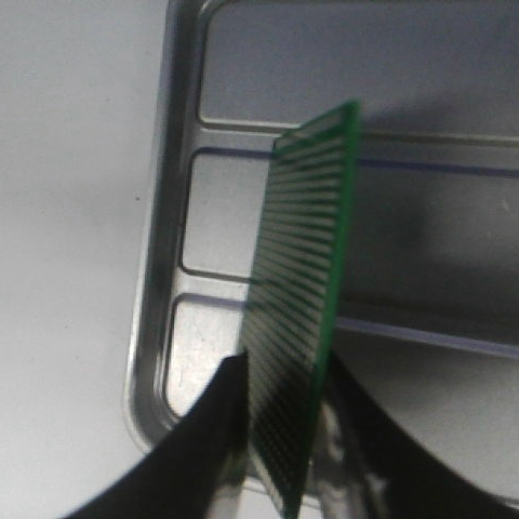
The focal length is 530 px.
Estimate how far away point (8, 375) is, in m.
0.184
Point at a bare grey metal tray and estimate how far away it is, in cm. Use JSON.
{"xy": [479, 310], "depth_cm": 13.9}
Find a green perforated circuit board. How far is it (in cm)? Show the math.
Pixel: (287, 330)
Edges: (261, 477), (324, 115)
Size in the image = sqrt((324 - 261)^2 + (477 - 115)^2) = 367 px
Real size: about 8.3 cm
Distance = focal length * real size / size in the image = 530 * 8.3 / 367 = 12.0 cm
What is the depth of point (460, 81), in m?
0.141
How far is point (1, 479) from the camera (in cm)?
18.4
